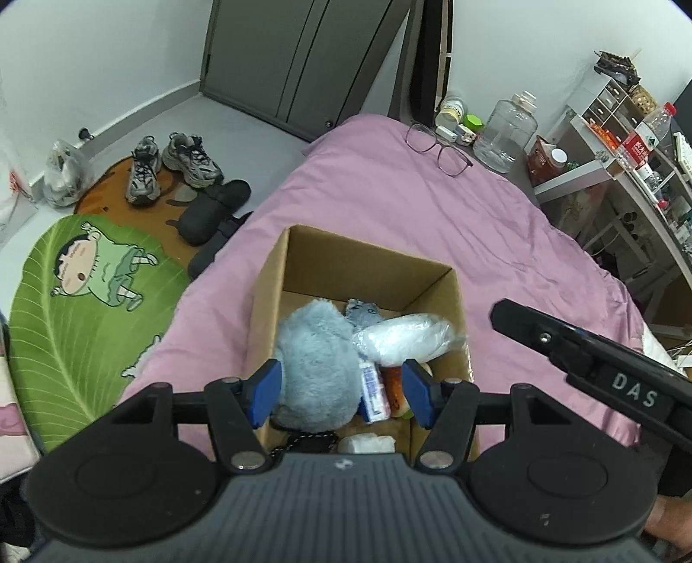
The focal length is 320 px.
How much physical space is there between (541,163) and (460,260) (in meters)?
0.62

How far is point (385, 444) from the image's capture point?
0.800ft

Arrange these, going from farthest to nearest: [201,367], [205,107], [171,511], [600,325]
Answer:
[205,107]
[600,325]
[201,367]
[171,511]

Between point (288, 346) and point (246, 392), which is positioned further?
point (288, 346)

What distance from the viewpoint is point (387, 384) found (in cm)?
26.6

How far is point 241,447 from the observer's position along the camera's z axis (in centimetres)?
6.4

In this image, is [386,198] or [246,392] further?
[386,198]

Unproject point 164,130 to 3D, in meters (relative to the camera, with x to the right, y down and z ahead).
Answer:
(-0.727, -0.647, 1.058)

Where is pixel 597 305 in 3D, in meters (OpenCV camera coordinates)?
(0.535, 0.036, 0.519)

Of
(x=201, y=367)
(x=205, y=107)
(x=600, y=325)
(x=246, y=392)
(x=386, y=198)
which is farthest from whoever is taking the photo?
(x=205, y=107)

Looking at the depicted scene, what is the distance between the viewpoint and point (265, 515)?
0.04 meters

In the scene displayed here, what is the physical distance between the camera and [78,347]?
1.900 feet

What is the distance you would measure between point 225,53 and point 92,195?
0.85 meters

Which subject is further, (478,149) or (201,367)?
(478,149)

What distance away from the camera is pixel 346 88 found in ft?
3.50

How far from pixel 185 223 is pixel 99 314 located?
0.35m

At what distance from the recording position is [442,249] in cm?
43.8

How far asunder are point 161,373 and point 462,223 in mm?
462

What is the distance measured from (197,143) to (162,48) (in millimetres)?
537

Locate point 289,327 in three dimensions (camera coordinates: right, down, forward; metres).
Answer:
(-0.037, 0.028, 0.226)

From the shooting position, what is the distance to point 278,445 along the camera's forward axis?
0.755 feet

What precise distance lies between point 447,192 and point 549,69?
784mm

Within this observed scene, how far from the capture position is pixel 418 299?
12.86 inches
